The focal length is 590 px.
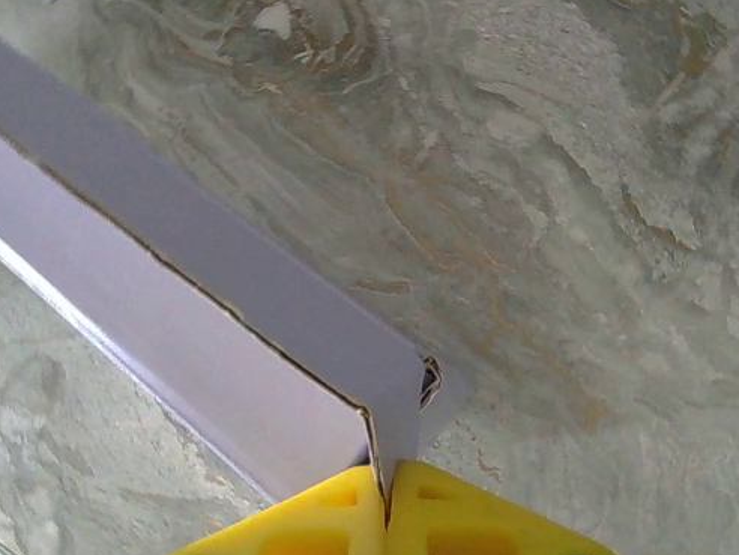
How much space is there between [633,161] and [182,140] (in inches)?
8.48

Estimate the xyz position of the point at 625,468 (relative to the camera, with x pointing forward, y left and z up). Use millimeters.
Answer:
(235, -104, -77)

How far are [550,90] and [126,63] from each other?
0.717 feet

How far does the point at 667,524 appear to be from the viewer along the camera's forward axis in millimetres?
229

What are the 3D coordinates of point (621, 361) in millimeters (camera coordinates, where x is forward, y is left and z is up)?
(241, -105, -35)

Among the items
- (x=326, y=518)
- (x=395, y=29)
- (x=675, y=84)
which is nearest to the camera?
(x=326, y=518)

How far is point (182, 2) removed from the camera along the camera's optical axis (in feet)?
1.019

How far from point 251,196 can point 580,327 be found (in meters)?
0.163

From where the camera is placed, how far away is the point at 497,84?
10.60 inches

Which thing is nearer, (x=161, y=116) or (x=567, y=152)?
(x=567, y=152)

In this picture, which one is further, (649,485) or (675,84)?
(675,84)

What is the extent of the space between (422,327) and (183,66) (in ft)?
0.601

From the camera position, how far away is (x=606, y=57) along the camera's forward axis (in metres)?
0.261

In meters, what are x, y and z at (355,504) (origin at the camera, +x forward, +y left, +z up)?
(0.079, 0.002, -0.031)

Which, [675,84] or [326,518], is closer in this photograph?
[326,518]

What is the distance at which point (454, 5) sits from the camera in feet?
0.917

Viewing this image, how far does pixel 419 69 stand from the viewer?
27.8 cm

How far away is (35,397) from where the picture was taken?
0.963ft

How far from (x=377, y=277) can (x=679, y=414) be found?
13.8 centimetres

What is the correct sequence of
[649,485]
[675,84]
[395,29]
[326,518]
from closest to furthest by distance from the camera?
[326,518], [649,485], [675,84], [395,29]

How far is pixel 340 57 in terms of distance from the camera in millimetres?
287

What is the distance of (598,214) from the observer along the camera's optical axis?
0.252m

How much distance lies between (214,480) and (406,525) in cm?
22.0
